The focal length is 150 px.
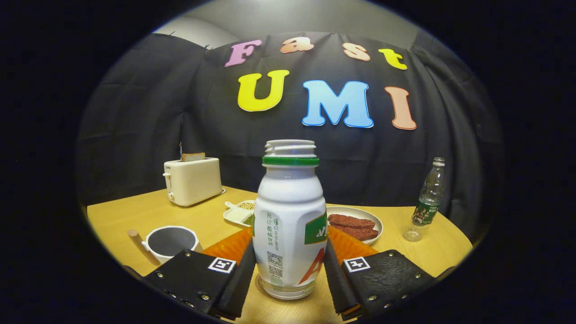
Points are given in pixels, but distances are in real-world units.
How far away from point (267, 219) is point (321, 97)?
2.361ft

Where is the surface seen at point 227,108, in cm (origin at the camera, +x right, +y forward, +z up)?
(-38.5, 75.7, 40.9)

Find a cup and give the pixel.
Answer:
(171, 241)

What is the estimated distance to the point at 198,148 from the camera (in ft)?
2.741

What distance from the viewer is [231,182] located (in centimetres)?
79.7

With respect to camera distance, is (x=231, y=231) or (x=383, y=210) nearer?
(x=231, y=231)

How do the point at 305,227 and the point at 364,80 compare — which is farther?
the point at 364,80

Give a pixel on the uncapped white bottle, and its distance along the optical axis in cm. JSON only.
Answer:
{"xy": [289, 225], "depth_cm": 8.3}

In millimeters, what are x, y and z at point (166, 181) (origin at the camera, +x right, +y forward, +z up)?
(-420, 363, -51)

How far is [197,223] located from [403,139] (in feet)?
2.990

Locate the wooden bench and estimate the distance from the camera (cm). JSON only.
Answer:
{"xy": [202, 216], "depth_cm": 35.4}

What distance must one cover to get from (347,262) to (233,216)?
1.187ft

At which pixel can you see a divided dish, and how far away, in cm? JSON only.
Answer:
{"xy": [239, 212], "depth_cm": 38.3}

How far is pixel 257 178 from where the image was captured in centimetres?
75.7

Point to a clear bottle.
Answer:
(426, 202)

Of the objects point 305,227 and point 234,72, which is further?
point 234,72

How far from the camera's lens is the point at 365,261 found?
0.209 feet

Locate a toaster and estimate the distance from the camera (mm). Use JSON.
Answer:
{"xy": [193, 181], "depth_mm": 410}

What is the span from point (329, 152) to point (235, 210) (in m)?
0.489

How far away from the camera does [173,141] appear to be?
2.627 ft

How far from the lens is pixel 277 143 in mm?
96

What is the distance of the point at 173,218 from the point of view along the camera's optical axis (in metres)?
0.300

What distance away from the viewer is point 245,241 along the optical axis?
0.104m
